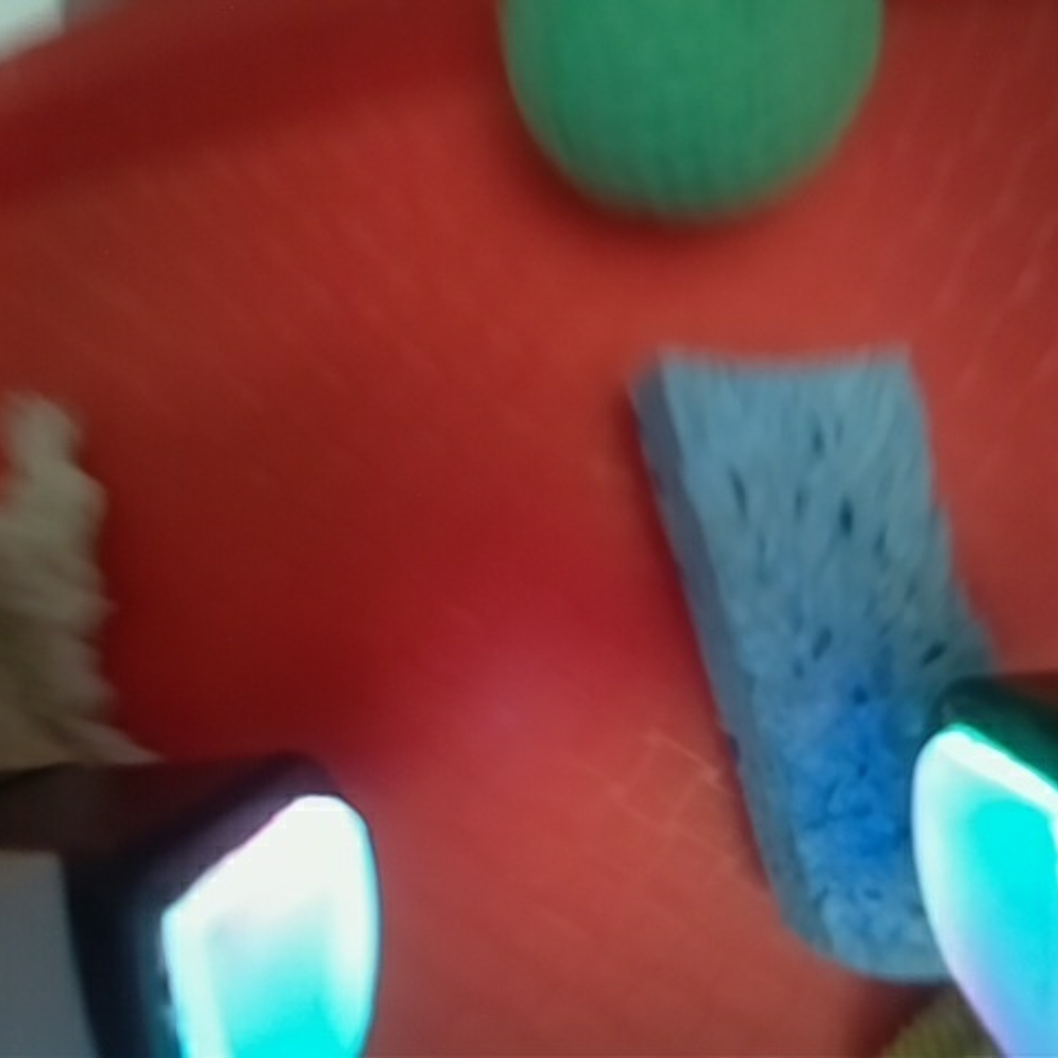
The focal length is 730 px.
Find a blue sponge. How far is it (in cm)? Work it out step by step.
Pixel: (803, 523)
Edge pixels: (765, 366), (934, 980)
Size in the image = √((934 - 765)² + (980 - 366)²) = 637 px
Actual size ≈ 6.3 cm
Distance from the camera = focal length × actual size / size in the image = 730 × 6.3 / 637 = 7.2 cm
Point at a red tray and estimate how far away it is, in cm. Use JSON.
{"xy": [274, 236], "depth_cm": 9.4}
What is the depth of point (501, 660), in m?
0.091
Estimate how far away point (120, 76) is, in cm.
8.5
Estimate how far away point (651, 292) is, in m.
0.094
